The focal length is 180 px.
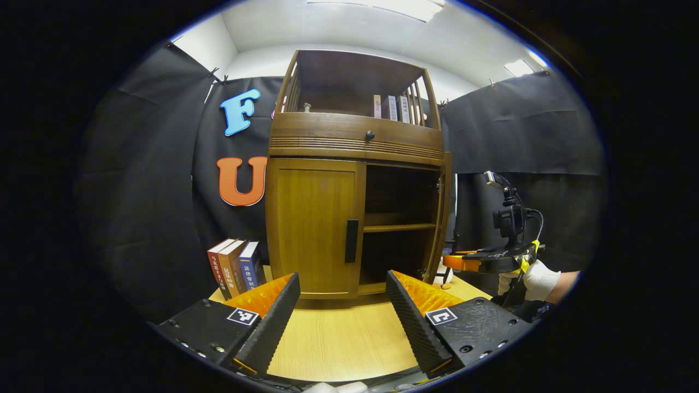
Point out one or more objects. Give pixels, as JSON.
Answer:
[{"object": "wooden tabletop", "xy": [344, 338]}]

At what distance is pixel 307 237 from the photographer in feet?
1.628

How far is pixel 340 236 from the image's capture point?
514mm

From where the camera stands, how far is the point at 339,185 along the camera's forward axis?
19.57 inches

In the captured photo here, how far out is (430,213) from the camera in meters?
0.616

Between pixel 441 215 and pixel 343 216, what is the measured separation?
1.096 ft

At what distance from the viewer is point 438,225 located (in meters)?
0.538

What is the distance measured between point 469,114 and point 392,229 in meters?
1.245

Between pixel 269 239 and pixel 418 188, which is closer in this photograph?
pixel 269 239

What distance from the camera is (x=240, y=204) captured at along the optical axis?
2.762 ft

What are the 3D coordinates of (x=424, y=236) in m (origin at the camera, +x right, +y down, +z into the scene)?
(0.321, 0.174, 0.656)

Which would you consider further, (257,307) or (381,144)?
(381,144)

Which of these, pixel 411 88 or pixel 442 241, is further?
pixel 411 88

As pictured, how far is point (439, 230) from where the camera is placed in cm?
53.0

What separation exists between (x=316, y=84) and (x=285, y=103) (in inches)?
13.73

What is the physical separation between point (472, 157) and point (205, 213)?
1808mm

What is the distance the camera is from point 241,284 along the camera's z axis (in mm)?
485

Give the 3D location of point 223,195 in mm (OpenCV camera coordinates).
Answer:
(-691, -20, 806)
